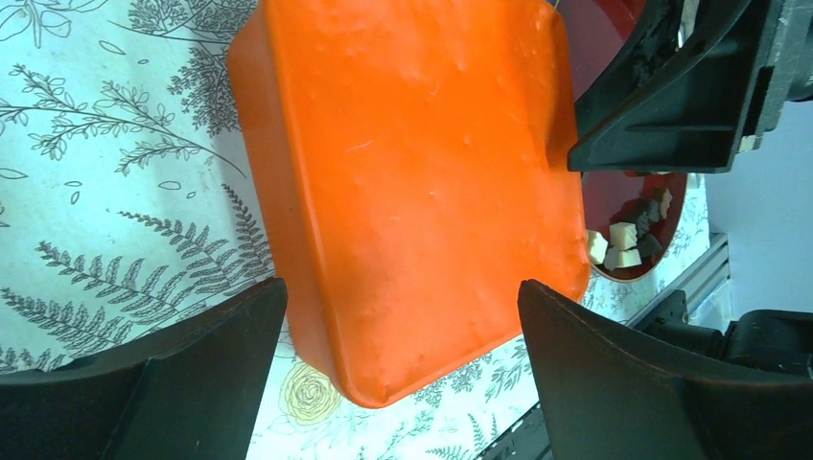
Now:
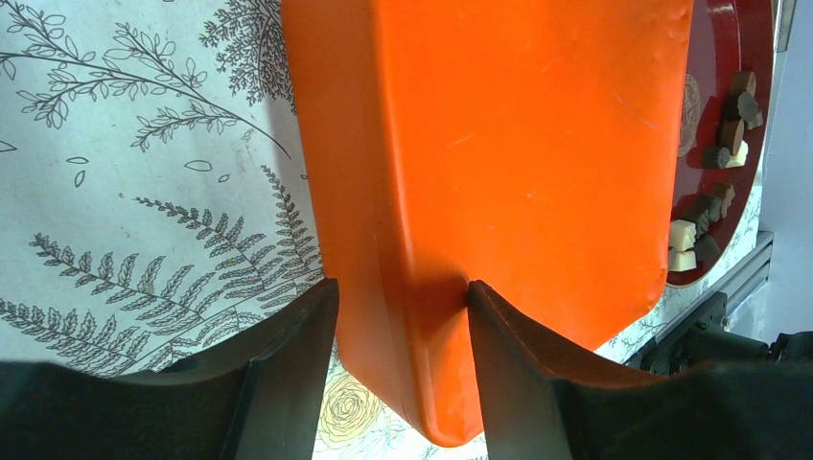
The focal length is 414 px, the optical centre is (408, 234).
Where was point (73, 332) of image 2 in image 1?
[69, 320]
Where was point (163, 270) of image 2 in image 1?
[143, 270]
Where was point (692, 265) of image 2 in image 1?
[637, 262]
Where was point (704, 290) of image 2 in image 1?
[661, 289]
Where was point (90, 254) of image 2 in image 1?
[83, 257]
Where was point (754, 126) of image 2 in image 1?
hidden
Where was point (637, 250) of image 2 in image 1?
[552, 237]
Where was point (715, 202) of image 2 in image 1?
[652, 204]
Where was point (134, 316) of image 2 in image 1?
[119, 308]
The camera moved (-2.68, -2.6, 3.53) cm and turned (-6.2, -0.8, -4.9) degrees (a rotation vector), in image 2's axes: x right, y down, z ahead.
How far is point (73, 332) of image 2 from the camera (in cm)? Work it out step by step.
Match in image 1: (69, 320)
Lens distortion: small
Without the rotation = (69, 320) rotated by (6.2, 0.8, 4.9) degrees = (79, 245)
Shift in y = 245 − 332 = -87 px
Pixels from centre = 245 − 234 = 11 px
Depth = (focal length × move down − pixels from centre × move ahead) / shift = (414 × (-2.6) − 11 × 3.53) / (-87) = (-1076.4 − 38.83) / (-87) = -1115.23 / (-87) = 12.8 cm
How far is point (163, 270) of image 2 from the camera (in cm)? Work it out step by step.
Match in image 1: (143, 270)
Lens distortion: small
Without the rotation = (143, 270) rotated by (6.2, 0.8, 4.9) degrees = (151, 203)
Shift in y = 203 − 270 = -67 px
Pixels from centre = 203 − 234 = -31 px
Depth = (focal length × move down − pixels from centre × move ahead) / shift = (414 × (-2.6) − (-31) × 3.53) / (-67) = (-1076.4 − (-109.43)) / (-67) = -966.97 / (-67) = 14.4 cm
